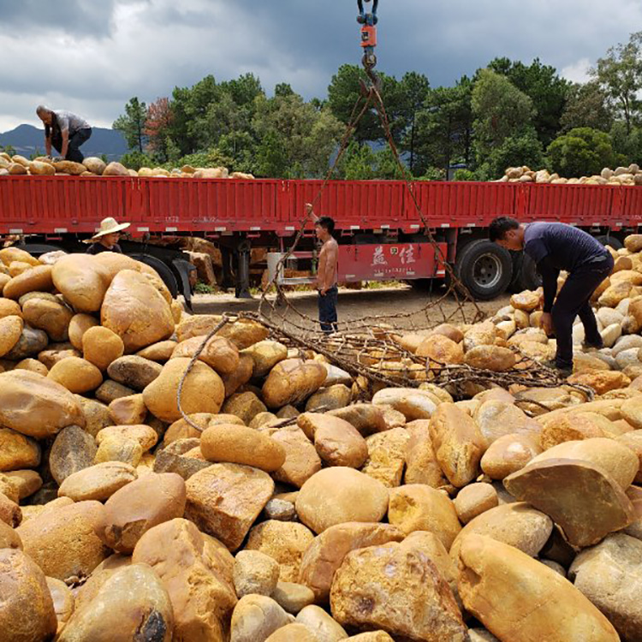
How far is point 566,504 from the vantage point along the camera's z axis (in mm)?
2357

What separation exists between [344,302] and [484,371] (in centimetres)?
791

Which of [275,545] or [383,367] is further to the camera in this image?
[383,367]

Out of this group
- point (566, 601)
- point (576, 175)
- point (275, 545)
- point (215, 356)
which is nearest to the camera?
point (566, 601)

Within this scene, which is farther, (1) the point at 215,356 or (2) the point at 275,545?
(1) the point at 215,356

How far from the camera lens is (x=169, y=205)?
34.1ft

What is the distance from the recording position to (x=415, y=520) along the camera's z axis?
2.59 metres

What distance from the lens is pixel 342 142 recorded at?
5734mm

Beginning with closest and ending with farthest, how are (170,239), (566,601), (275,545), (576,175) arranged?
1. (566,601)
2. (275,545)
3. (170,239)
4. (576,175)

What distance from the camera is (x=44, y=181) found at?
9.73 metres

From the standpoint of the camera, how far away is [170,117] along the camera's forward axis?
48219mm

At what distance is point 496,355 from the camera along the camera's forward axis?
197 inches

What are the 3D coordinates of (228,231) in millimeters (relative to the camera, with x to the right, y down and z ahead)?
(-1551, -1507, 10820)

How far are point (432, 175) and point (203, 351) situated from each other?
40.1 m

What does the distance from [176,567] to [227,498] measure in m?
0.59

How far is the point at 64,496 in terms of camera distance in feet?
9.08

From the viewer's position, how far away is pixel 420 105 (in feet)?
185

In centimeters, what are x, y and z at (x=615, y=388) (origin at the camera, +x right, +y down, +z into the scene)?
(217, 49, 471)

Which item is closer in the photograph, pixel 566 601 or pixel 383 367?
pixel 566 601

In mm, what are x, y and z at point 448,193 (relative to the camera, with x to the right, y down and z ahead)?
(2407, -2391, 12078)

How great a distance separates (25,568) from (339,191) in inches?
391

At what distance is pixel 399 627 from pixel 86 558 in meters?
1.22

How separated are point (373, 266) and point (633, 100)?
3689 cm
